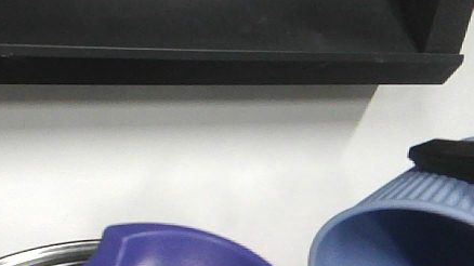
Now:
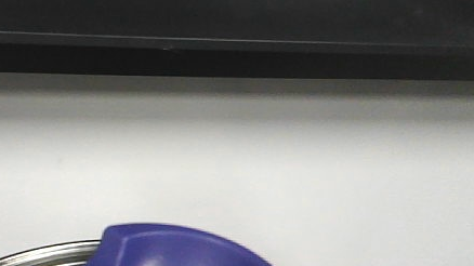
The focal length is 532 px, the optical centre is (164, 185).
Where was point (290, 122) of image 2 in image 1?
[158, 128]
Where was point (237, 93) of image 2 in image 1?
[102, 100]
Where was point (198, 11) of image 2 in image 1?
[43, 17]
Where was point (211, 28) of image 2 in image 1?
[57, 35]
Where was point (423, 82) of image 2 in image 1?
[282, 87]
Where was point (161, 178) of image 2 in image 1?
[29, 189]
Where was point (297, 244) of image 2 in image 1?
hidden
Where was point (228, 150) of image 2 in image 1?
[98, 158]
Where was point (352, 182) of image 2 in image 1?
[223, 185]
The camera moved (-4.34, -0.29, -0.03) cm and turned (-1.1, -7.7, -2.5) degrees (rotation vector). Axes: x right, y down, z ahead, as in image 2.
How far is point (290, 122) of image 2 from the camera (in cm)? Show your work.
In image 1: (158, 128)
Lens distortion: small
Without the rotation = (158, 128) rotated by (1.1, 7.7, 2.5) degrees = (233, 119)
Disparity in x = 233 − 290 = -57 px
Pixels from centre = 233 − 164 = 69 px
Depth = (focal length × move right − pixels from centre × move ahead) / disparity = (532 × (-4.34) − 69 × (-0.03)) / (-57) = (-2308.88 − (-2.07)) / (-57) = -2306.81 / (-57) = 40.5 cm
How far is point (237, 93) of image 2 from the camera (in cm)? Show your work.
In image 1: (102, 100)
Lens distortion: small
Without the rotation = (102, 100) rotated by (1.1, 7.7, 2.5) degrees = (178, 89)
Disparity in x = 178 − 237 = -59 px
Pixels from centre = 178 − 164 = 14 px
Depth = (focal length × move right − pixels from centre × move ahead) / disparity = (532 × (-4.34) − 14 × (-0.03)) / (-59) = (-2308.88 − (-0.42)) / (-59) = -2308.46 / (-59) = 39.1 cm
